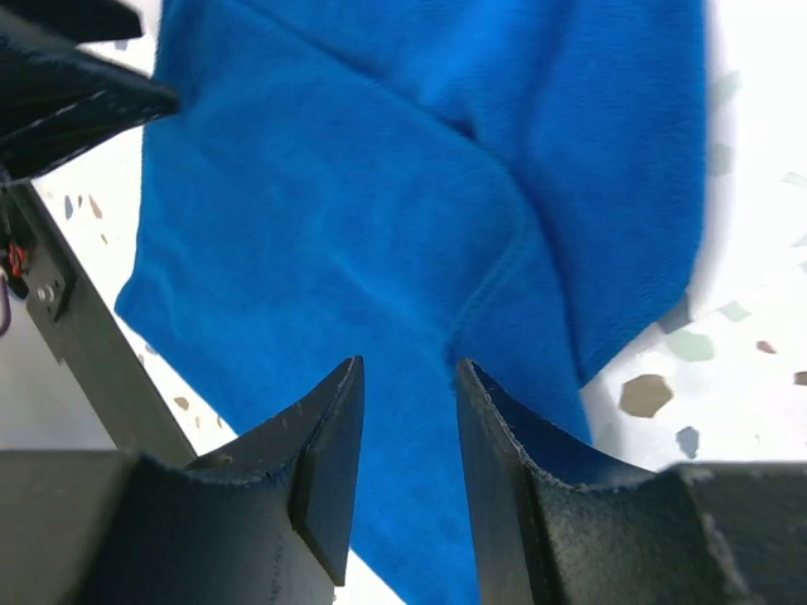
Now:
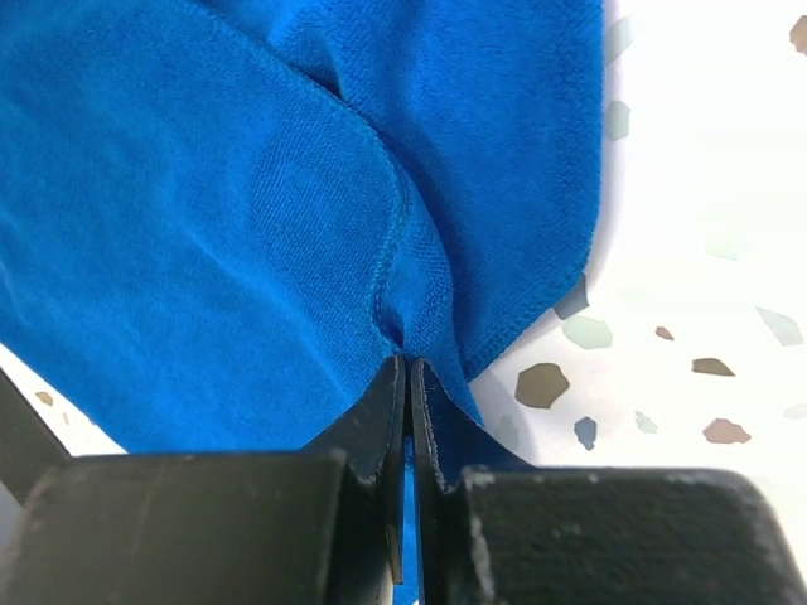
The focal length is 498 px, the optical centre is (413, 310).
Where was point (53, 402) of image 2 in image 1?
[188, 407]
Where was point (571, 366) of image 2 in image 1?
[675, 377]
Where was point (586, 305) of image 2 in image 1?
[691, 321]
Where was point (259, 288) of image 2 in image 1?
[391, 302]
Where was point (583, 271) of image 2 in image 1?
[686, 289]
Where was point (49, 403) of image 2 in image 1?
[185, 408]
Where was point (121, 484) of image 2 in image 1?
on the gripper
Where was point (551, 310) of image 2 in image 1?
[656, 324]
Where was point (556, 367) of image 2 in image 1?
[660, 378]
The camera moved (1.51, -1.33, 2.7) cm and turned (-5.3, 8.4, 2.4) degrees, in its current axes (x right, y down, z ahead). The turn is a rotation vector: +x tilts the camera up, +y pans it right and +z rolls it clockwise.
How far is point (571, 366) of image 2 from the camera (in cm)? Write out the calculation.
Match in image 1: (675, 377)
Lens distortion: small
Without the rotation = (675, 377) rotated by (5.3, -8.4, -2.4) degrees = (588, 319)
Parallax in y = 319 - 366 = -47 px
Pixels from centre = 319 - 310 = 9 px
Depth = (focal length · move down - pixels from centre · move ahead) / parallax = (498 · (-1.33) - 9 · 2.7) / (-47) = (-662.34 - 24.3) / (-47) = -686.64 / (-47) = 14.6 cm
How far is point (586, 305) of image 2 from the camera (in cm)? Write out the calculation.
Match in image 1: (691, 321)
Lens distortion: small
Without the rotation = (691, 321) rotated by (5.3, -8.4, -2.4) degrees = (602, 266)
Parallax in y = 266 - 305 = -39 px
Pixels from centre = 266 - 310 = -44 px
Depth = (focal length · move down - pixels from centre · move ahead) / parallax = (498 · (-1.33) - (-44) · 2.7) / (-39) = (-662.34 - (-118.8)) / (-39) = -543.54 / (-39) = 13.9 cm
